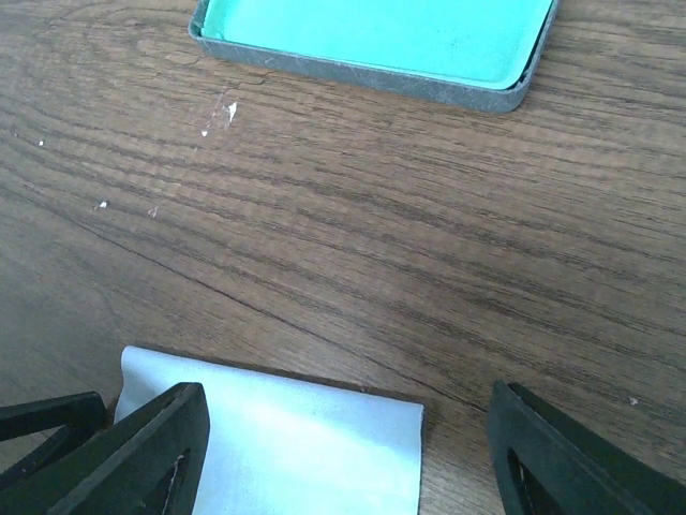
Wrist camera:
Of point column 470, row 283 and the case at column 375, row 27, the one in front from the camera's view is point column 470, row 283.
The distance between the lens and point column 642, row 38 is 157 mm.
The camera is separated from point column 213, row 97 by 213 mm.
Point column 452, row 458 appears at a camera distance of 146 mm.
